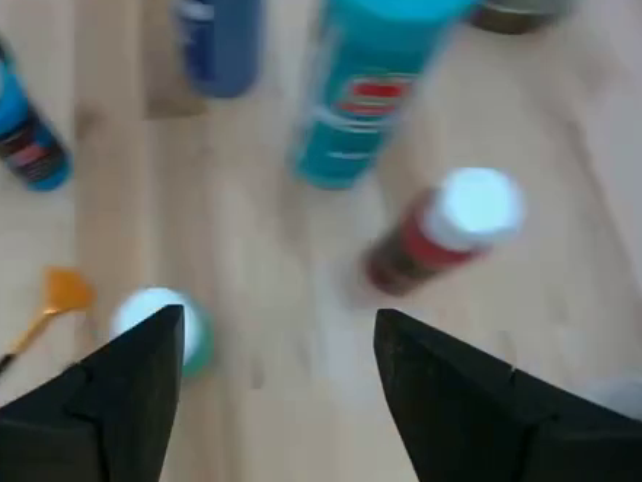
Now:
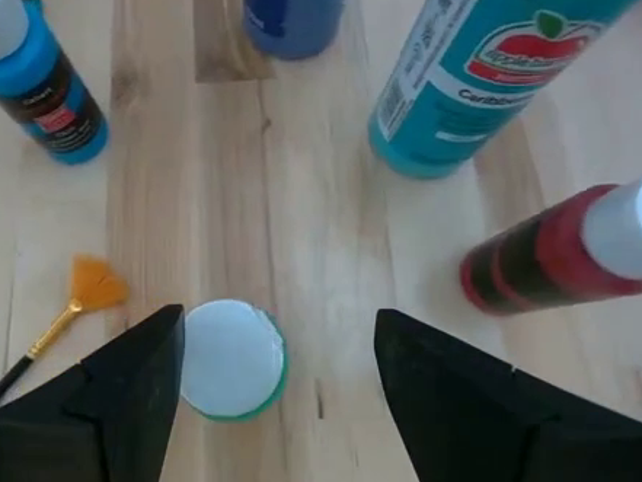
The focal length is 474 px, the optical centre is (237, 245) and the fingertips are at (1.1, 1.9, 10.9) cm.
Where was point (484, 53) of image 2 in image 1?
[345, 94]
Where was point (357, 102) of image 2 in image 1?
[279, 129]
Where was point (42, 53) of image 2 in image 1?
[16, 102]
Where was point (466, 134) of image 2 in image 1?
[355, 153]
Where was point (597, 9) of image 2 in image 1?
[407, 64]
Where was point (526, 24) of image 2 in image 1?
[365, 74]
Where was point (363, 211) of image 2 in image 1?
[285, 219]
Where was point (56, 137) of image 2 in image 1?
[27, 169]
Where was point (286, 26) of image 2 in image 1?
[215, 72]
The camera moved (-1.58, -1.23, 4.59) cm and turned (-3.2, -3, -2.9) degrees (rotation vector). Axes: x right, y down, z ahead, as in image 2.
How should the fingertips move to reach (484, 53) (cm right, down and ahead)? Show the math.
Match in image 1: (345, 94)
Lens distortion: small
Without the rotation = (345, 94) rotated by (3.2, 3, 2.9) degrees = (382, 68)
Parallax in x = 382 − 484 = -102 px
Pixels from centre = 382 − 237 = 145 px
Depth = (focal length × move right − pixels from centre × move ahead) / parallax = (474 × (-1.58) − 145 × 4.59) / (-102) = (-748.92 − 665.55) / (-102) = -1414.47 / (-102) = 13.9 cm
Right of the camera = (x − centre x) × depth / focal length = (484 − 237) × 13.9 / 474 = 7.2 cm
Down from the camera = (y − centre y) × depth / focal length = (53 − 245) × 13.9 / 474 = -5.6 cm
From the fingertips = (right, down, depth) − fingertips = (7.2, -5.6, 13.9) − (1.1, 1.9, 10.9) = (6.1, -7.5, 3.0) cm
Is that point where the fingertips would close? no
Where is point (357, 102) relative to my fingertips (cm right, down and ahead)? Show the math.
Match in image 1: (279, 129)
Lens distortion: small
Without the rotation = (279, 129) rotated by (3.2, 3, 2.9) degrees = (312, 103)
Parallax in x = 312 − 357 = -45 px
Pixels from centre = 312 − 237 = 75 px
Depth = (focal length × move right − pixels from centre × move ahead) / parallax = (474 × (-1.58) − 75 × 4.59) / (-45) = (-748.92 − 344.25) / (-45) = -1093.17 / (-45) = 24.3 cm
Right of the camera = (x − centre x) × depth / focal length = (357 − 237) × 24.3 / 474 = 6.2 cm
Down from the camera = (y − centre y) × depth / focal length = (102 − 245) × 24.3 / 474 = -7.3 cm
From the fingertips = (right, down, depth) − fingertips = (6.2, -7.3, 24.3) − (1.1, 1.9, 10.9) = (5.1, -9.2, 13.4) cm
Is that point where the fingertips would close? no
